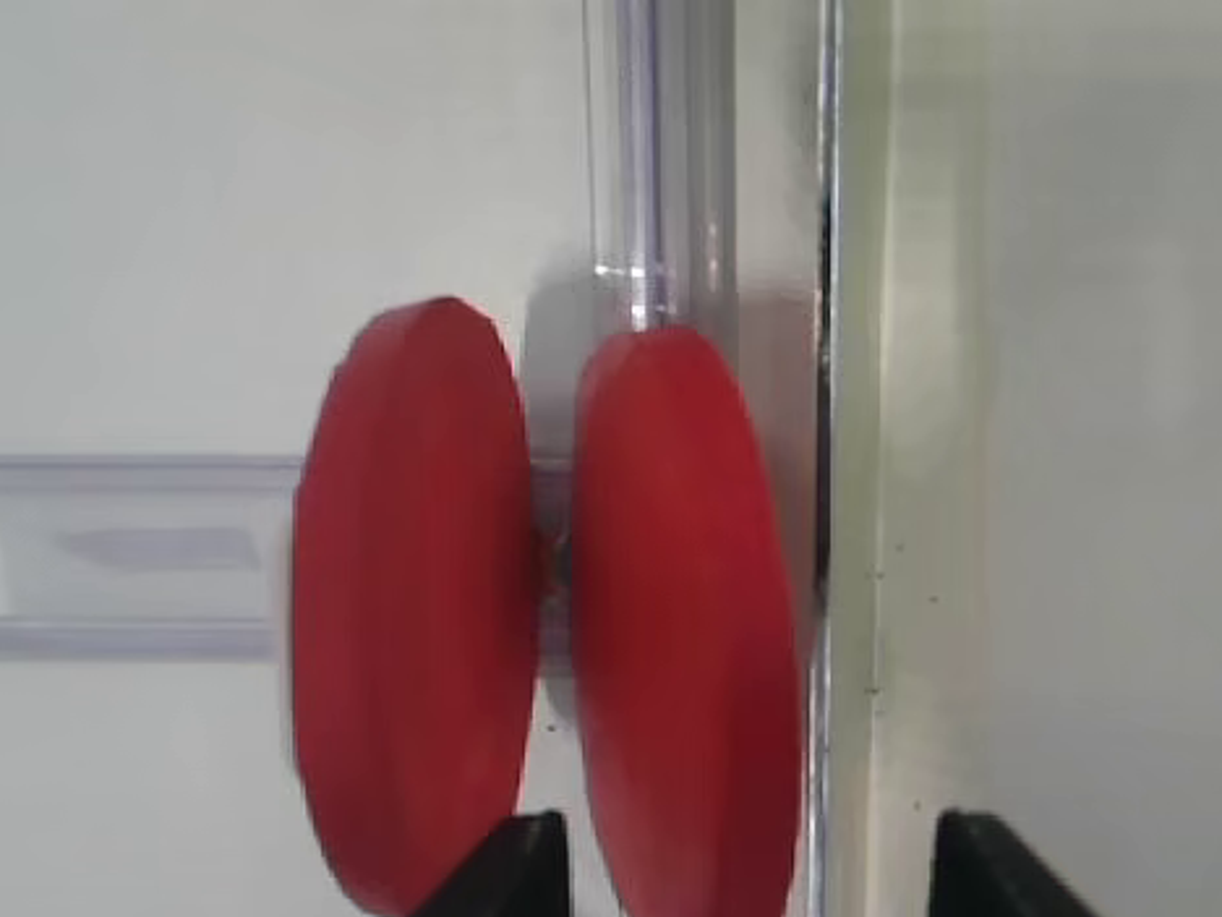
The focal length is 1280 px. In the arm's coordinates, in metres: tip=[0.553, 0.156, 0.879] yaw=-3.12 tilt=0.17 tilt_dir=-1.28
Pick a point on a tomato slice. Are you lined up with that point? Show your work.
Tomato slice: pixel (682, 651)
Where the gripper would land: (756, 799)
Error right in the picture ≈ -0.009 m
Error up in the picture ≈ 0.015 m
Picture right, in the arm's axes = (cos(yaw), sin(yaw)) = (cos(-3.12), sin(-3.12)) = (-1.000, -0.022)
Picture up, in the arm's axes = (-sin(yaw), cos(yaw)) = (0.022, -1.000)
Move = error right × picture right + error up × picture up = -0.009 × (-1.000, -0.022) + 0.015 × (0.022, -1.000) = (0.009, -0.015) m
Target = tip + move = (0.553, 0.156) + (0.009, -0.015) = (0.562, 0.141) m
Length of the move = √(0.009² + (-0.015)²) = 0.017 m
Lined up (within 0.02 m)? 0.017 < 0.02, so yes
